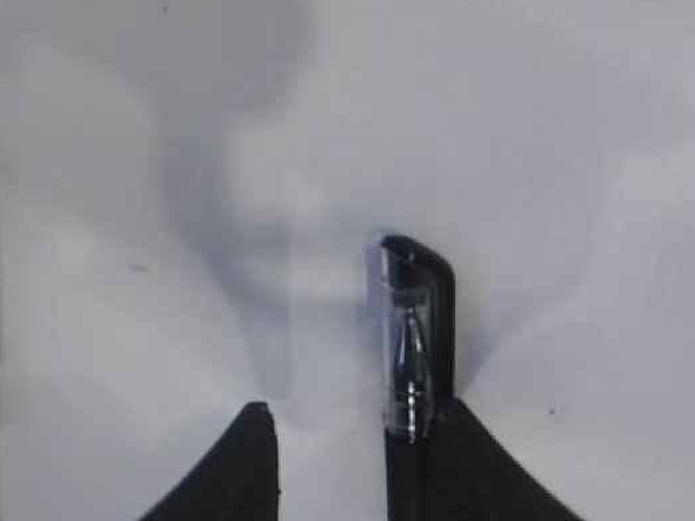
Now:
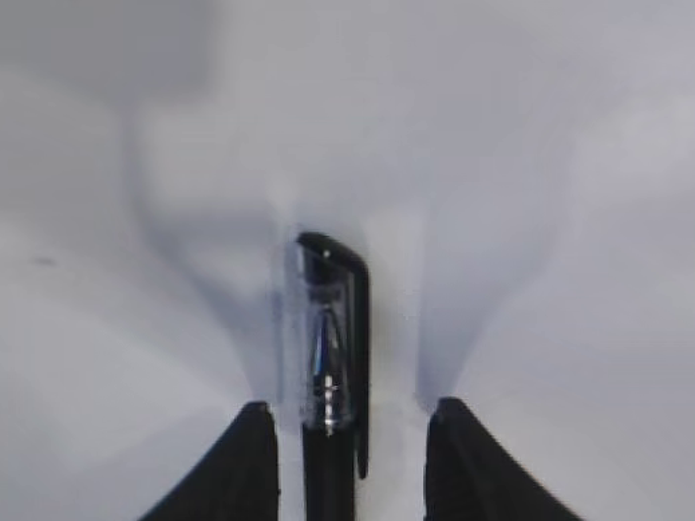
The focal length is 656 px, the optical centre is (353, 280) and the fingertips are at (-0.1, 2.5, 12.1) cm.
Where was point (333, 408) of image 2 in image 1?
[416, 414]
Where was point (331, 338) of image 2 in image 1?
[415, 342]
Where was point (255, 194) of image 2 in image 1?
[337, 200]
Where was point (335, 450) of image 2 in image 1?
[417, 457]
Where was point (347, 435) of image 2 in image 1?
[430, 442]
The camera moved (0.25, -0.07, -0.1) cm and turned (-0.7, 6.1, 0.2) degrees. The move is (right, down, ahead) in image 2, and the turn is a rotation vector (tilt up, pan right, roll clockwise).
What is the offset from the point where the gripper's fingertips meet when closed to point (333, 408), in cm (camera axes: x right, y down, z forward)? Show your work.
In image 1: (416, 414)
Lens distortion: small
Corrected for the turn = (416, 414) rotated by (0.7, -6.1, -0.2) degrees = (346, 405)
Shift in x = 346 − 333 = 13 px
Pixels from centre = 346 − 353 = -7 px
Depth = (focal length × move right − pixels from centre × move ahead) ÷ shift = (656 × 0.25 − (-7) × (-0.1)) ÷ 13 = (164 − 0.7) ÷ 13 = 163.3 ÷ 13 = 12.6 cm
Right of the camera = (x − centre x) × depth ÷ focal length = (333 − 353) × 12.6 ÷ 656 = -0.4 cm
Down from the camera = (y − centre y) × depth ÷ focal length = (408 − 280) × 12.6 ÷ 656 = 2.5 cm
From the fingertips = (right, down, depth) − fingertips = (-0.4, 2.5, 12.6) − (-0.1, 2.5, 12.1) = (-0.3, 0.0, 0.5) cm
Between the fingers? yes
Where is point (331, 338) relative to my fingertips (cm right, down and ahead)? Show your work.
In image 1: (415, 342)
Lens distortion: small
Corrected for the turn = (415, 342) rotated by (0.7, -6.1, -0.2) degrees = (345, 334)
Shift in x = 345 − 331 = 14 px
Pixels from centre = 345 − 353 = -8 px
Depth = (focal length × move right − pixels from centre × move ahead) ÷ shift = (656 × 0.25 − (-8) × (-0.1)) ÷ 14 = (164 − 0.8) ÷ 14 = 163.2 ÷ 14 = 11.7 cm
Right of the camera = (x − centre x) × depth ÷ focal length = (331 − 353) × 11.7 ÷ 656 = -0.4 cm
Down from the camera = (y − centre y) × depth ÷ focal length = (338 − 280) × 11.7 ÷ 656 = 1.0 cm
From the fingertips = (right, down, depth) − fingertips = (-0.4, 1.0, 11.7) − (-0.1, 2.5, 12.1) = (-0.3, -1.5, -0.4) cm
Between the fingers? maybe
